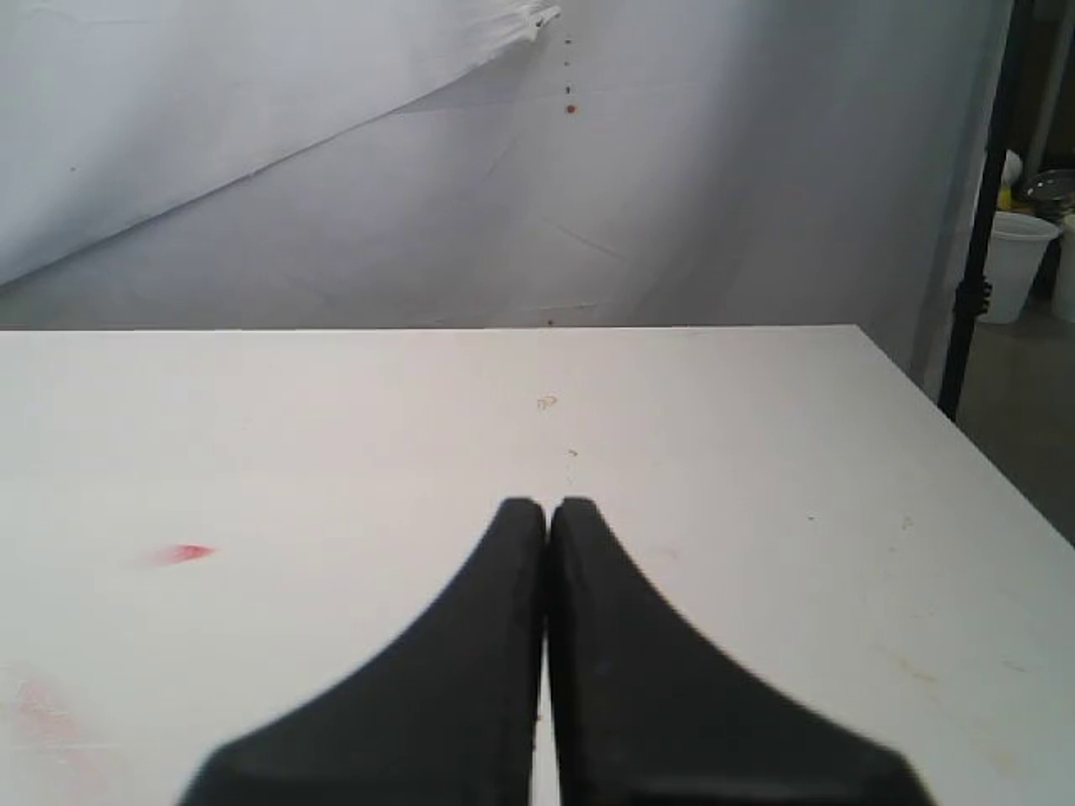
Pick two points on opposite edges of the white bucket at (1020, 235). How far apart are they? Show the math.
Actual size ≈ 36.4 cm
Edge pixels: (1007, 323), (1028, 216)
Size in the image = √((1028 - 1007)² + (323 - 216)²) = 109 px
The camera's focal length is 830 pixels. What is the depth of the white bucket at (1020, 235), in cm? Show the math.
Depth = focal length · actual size / size in the image = 830 · 36.4 / 109 = 277.2 cm
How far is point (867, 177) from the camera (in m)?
0.966
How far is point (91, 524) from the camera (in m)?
0.456
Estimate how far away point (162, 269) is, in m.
0.960
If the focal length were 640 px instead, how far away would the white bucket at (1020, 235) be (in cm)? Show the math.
Depth = focal length · actual size / size in the image = 640 · 36.4 / 109 = 213.7 cm
